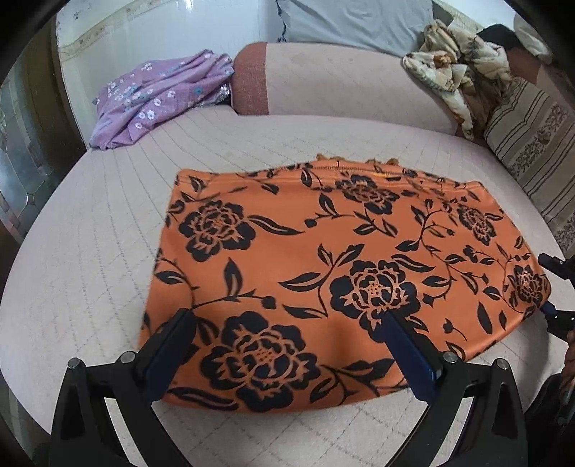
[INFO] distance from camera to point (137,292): 17.3 centimeters
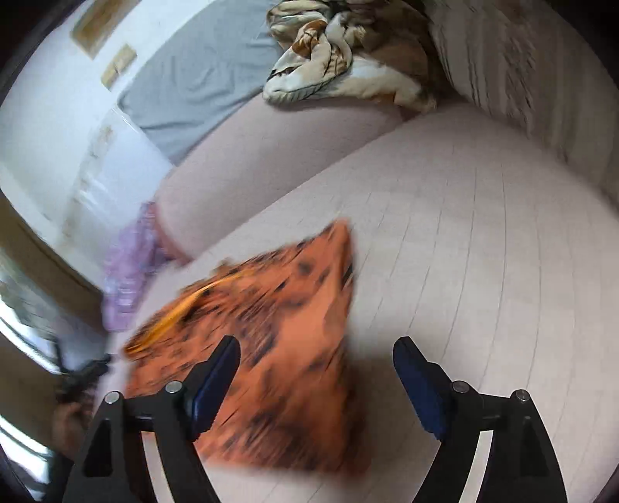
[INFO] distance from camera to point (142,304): 55.8 centimeters
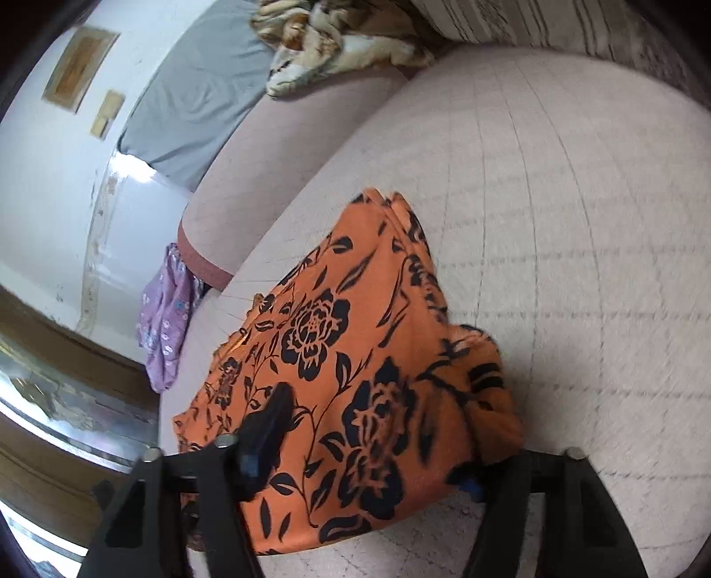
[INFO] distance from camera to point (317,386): 17.6 centimeters
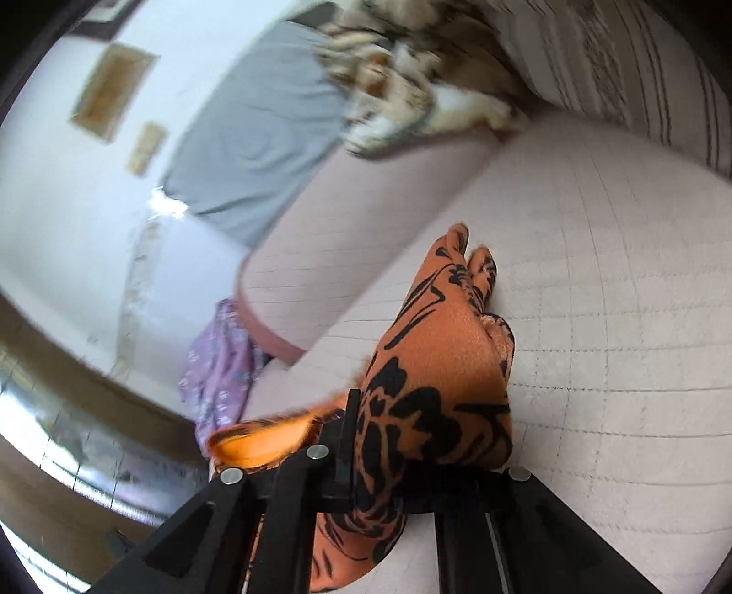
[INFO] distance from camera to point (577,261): 20.0 centimeters
